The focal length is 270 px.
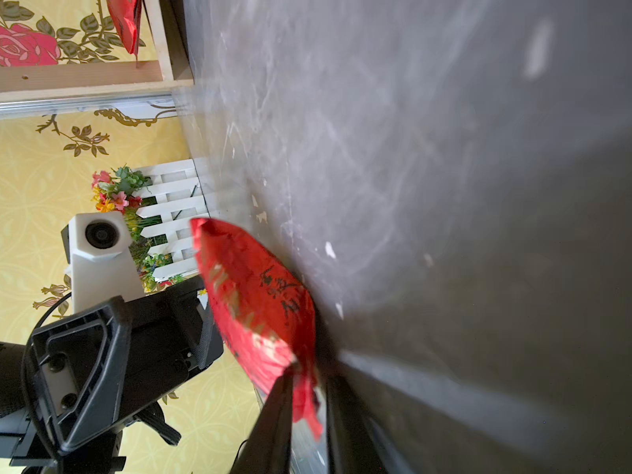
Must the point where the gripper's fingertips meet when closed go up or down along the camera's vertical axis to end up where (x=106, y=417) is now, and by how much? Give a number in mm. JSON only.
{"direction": "down", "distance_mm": 46}

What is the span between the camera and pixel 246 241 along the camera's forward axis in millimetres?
120

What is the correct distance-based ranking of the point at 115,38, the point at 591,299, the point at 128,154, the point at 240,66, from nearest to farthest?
the point at 591,299 → the point at 240,66 → the point at 115,38 → the point at 128,154

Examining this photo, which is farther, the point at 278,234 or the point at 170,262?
the point at 170,262

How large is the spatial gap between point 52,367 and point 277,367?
15.0cm

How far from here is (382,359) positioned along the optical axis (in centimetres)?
7.0

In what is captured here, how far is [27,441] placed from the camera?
19.8 centimetres

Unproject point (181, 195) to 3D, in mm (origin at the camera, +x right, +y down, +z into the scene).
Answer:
(-268, -77, 518)

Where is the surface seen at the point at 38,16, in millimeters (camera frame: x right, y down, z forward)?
(-475, -351, 435)

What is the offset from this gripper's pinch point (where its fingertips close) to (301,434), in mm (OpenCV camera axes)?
(-8, 91, 109)

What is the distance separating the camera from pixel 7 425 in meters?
0.190

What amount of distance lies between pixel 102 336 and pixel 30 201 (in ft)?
2.024

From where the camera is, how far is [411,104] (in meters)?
0.044

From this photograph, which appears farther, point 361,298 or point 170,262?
point 170,262

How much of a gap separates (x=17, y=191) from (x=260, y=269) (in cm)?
74.8

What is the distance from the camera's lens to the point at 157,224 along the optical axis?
493 millimetres

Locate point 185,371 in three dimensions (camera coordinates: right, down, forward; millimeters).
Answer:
(-100, 96, 198)

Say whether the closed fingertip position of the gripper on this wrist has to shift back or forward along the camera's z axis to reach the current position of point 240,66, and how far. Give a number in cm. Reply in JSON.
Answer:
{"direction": "forward", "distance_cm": 1.9}

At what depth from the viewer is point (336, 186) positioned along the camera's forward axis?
0.069 m

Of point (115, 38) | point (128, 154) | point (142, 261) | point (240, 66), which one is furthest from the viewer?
point (128, 154)

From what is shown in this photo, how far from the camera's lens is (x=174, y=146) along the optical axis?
2.189ft

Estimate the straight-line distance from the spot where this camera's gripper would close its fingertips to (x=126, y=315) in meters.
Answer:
0.098

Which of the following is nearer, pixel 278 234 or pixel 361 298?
pixel 361 298

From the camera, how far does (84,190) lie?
1.904 ft

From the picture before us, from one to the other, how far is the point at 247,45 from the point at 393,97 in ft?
0.266

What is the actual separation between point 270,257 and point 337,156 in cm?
6.2

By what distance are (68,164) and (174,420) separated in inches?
23.50
